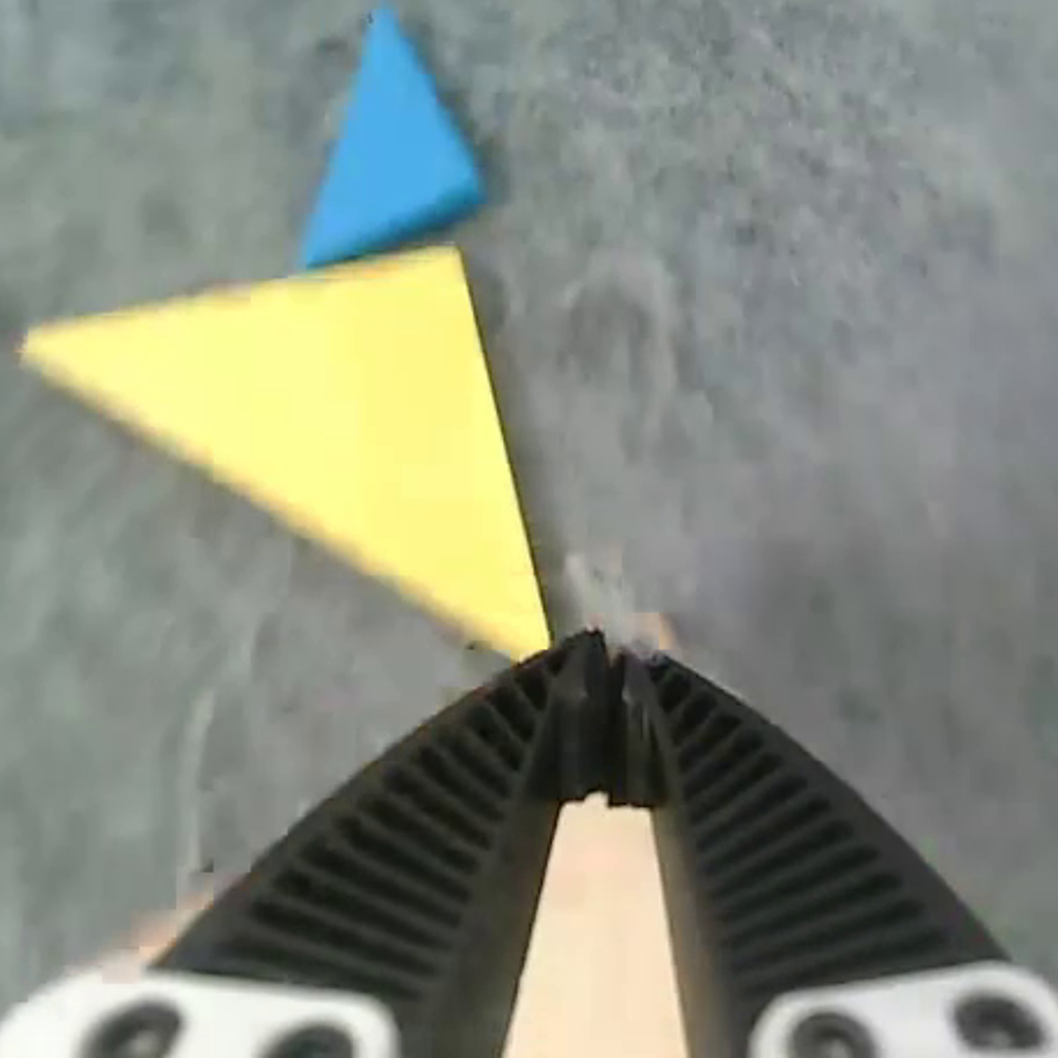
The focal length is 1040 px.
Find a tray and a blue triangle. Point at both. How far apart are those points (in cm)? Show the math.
Tray: pixel (595, 931), depth: about 18.0 cm
Blue triangle: pixel (393, 140), depth: about 18.7 cm
Offset across the image: about 14.3 cm
Depth offset = 18.7 - 18.0 = 0.7 cm
Distance = sqrt(offset across the image^2 + depth offset^2) = sqrt(14.3^2 + 0.7^2) = 14.3 cm
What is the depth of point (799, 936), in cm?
8.5
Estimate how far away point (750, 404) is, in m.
0.20
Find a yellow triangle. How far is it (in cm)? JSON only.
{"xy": [346, 441], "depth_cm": 18.6}
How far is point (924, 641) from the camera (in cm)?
19.6
